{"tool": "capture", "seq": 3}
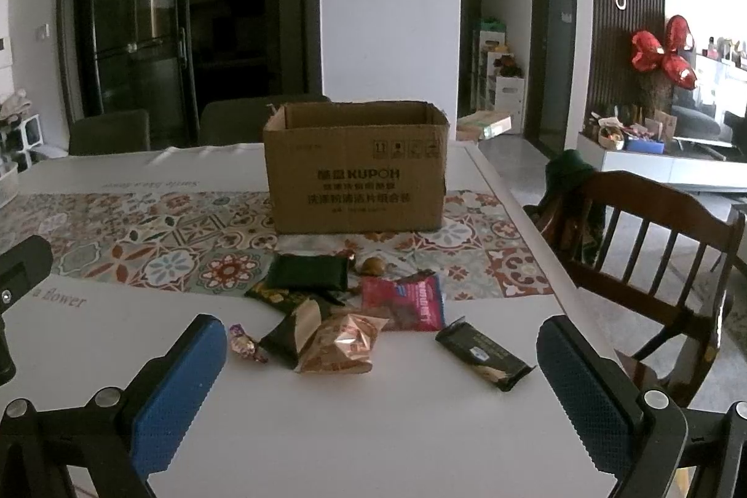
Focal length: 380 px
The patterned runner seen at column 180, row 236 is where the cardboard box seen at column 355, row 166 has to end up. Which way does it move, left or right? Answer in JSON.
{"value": "left"}

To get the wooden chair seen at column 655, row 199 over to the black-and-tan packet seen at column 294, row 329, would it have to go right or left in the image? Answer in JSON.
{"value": "left"}

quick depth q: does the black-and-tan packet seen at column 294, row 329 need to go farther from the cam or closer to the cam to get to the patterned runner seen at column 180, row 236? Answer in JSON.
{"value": "farther"}

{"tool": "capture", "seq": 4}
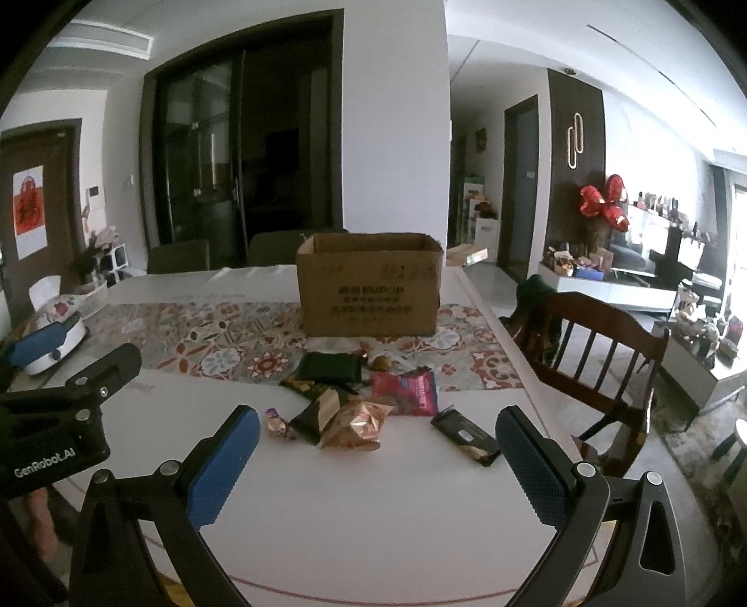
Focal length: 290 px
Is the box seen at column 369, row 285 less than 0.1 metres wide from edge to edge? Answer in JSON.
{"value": false}

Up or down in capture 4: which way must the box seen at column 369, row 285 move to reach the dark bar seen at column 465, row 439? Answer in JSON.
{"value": "down"}

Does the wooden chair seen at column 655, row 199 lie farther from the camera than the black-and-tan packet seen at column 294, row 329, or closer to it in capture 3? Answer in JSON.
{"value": "farther"}

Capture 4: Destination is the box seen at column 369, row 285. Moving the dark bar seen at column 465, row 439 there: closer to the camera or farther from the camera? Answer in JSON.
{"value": "farther"}

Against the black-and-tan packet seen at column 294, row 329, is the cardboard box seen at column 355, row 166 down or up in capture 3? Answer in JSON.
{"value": "up"}

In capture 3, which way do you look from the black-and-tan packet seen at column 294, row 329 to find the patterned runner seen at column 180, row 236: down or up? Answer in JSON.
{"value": "up"}

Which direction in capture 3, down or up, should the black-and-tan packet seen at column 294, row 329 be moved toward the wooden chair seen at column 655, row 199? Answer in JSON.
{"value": "up"}

